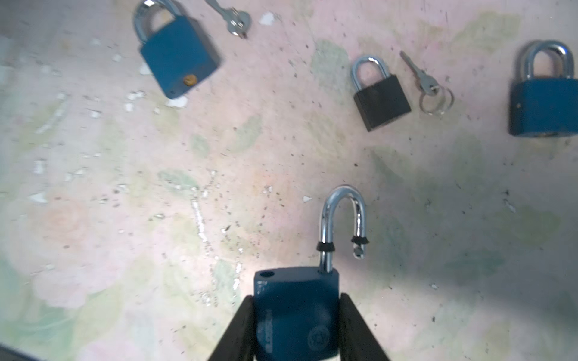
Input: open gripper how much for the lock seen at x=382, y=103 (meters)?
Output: Approx. 0.033 m.
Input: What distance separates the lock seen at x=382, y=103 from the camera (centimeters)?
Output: Approx. 14.5 cm.
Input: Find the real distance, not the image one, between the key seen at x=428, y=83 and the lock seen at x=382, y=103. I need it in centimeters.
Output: Approx. 4.2 cm.
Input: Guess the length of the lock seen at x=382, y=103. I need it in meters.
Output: Approx. 0.055 m.
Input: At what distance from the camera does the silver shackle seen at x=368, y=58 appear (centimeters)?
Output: Approx. 15.6 cm.
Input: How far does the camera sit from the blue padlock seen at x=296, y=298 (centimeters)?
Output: Approx. 7.2 cm.
